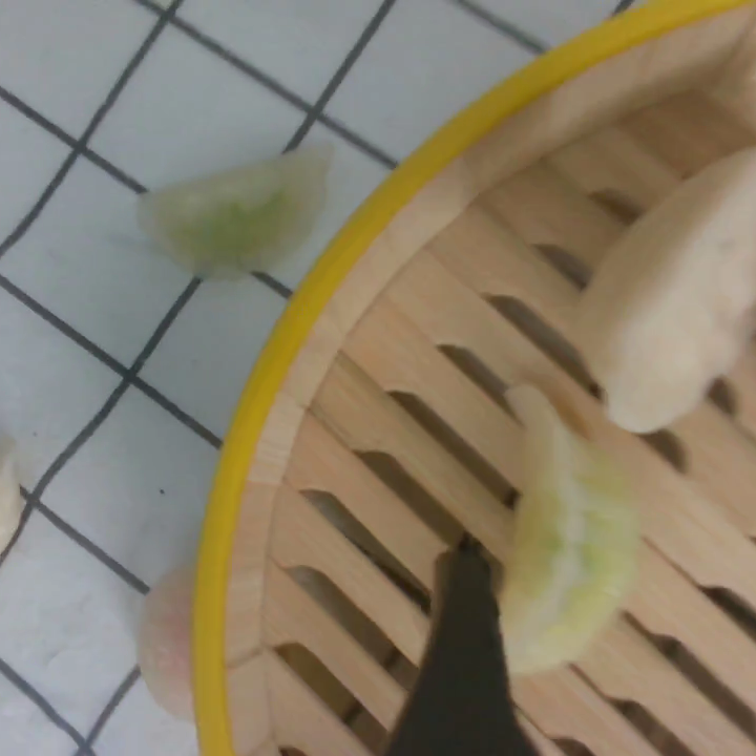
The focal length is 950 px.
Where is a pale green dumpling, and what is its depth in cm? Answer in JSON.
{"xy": [232, 218], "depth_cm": 22.7}
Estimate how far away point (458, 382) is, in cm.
19.3
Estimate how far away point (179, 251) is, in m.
0.24
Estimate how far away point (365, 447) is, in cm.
20.1
